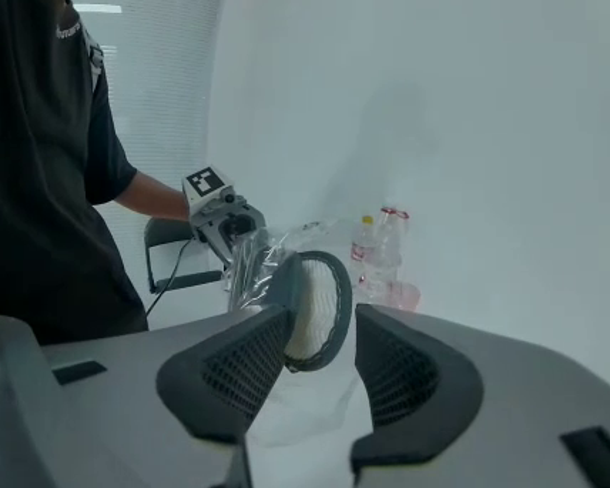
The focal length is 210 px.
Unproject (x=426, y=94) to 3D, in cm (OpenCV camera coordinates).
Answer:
(26.7, -31.7, 35.5)

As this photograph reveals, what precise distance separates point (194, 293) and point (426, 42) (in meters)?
0.886

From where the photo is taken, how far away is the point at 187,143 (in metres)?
1.068

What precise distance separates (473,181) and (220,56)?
4.482 feet

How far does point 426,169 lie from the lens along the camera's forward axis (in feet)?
1.343

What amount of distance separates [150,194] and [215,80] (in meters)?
0.996

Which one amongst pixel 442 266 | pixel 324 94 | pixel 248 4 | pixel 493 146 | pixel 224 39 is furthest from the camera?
pixel 224 39

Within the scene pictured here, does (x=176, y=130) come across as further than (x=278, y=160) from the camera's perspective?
Yes

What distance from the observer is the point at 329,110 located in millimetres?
579

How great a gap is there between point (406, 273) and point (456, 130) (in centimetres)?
35.7

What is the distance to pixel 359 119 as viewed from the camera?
511 mm

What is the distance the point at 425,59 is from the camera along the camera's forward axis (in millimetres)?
324

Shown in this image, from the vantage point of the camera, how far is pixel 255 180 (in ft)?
3.173

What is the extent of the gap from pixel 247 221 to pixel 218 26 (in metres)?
1.323

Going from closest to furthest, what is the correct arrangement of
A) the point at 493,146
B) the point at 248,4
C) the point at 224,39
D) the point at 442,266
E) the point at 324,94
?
the point at 493,146 < the point at 442,266 < the point at 324,94 < the point at 248,4 < the point at 224,39

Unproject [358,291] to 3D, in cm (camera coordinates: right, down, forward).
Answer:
(14.7, 13.6, 59.9)

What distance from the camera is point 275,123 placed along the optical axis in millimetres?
778

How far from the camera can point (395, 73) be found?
39.1 centimetres

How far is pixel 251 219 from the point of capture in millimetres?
374

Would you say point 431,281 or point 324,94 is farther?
point 324,94

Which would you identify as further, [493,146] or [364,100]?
[364,100]

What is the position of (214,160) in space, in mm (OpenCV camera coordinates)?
(-548, -477, 1177)

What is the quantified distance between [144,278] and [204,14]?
161.0cm
